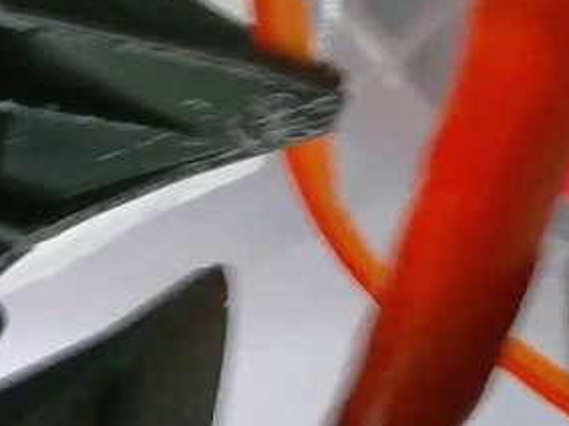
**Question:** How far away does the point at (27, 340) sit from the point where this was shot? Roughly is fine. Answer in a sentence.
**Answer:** The estimated depth of the point at (27, 340) from the camera is 70 centimetres.

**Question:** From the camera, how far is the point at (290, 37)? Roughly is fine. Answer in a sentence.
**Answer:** The camera sees the point at (290, 37) at a depth of 19 centimetres.

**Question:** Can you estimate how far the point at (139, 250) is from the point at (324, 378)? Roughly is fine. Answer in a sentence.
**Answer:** The point at (324, 378) and the point at (139, 250) are 20 centimetres apart.

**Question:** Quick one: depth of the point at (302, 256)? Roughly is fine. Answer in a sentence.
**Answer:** Measured from the camera, the point at (302, 256) is 71 centimetres away.

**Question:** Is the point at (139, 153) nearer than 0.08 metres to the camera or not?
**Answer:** no

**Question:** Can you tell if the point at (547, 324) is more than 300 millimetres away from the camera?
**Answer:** yes

